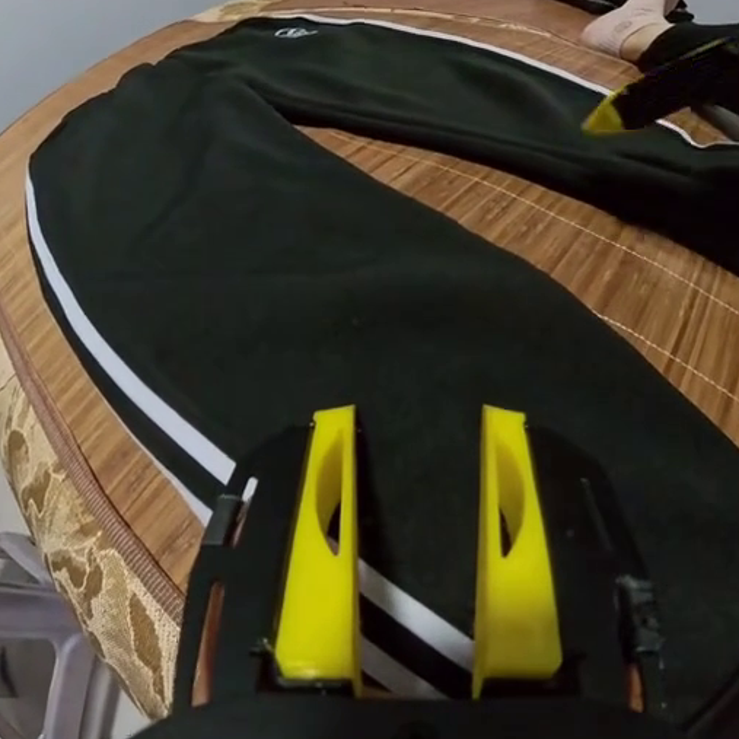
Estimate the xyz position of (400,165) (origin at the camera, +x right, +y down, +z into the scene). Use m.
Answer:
(0.025, -0.190, 0.361)

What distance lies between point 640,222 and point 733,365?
14.9 cm

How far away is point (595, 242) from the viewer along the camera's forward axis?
28.4 centimetres

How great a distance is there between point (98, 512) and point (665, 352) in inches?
14.67

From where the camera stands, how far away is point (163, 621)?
0.579 feet

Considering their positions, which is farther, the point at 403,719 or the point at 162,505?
the point at 162,505

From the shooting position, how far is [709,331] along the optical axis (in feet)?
0.75

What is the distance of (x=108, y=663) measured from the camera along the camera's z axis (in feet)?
0.61

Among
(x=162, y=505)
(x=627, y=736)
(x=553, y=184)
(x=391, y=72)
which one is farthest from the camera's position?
(x=391, y=72)

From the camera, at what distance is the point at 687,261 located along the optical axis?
0.867 feet

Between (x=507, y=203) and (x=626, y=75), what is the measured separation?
46.6 centimetres

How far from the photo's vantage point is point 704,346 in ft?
0.73

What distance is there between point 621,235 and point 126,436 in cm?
39.2

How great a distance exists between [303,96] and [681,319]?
0.44 m

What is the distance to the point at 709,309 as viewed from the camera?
237mm

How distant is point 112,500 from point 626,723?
26.4 cm

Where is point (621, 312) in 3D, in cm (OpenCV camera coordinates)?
(16.9, -4.3, 24.6)

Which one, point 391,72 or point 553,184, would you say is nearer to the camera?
point 553,184

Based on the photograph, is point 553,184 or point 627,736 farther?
point 553,184

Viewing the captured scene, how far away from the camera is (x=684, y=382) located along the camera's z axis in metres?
0.21

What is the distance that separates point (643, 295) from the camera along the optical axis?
0.25 metres

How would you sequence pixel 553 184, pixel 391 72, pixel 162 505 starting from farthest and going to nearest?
pixel 391 72 → pixel 553 184 → pixel 162 505

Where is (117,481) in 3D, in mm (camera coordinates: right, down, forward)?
(-156, 63, 222)
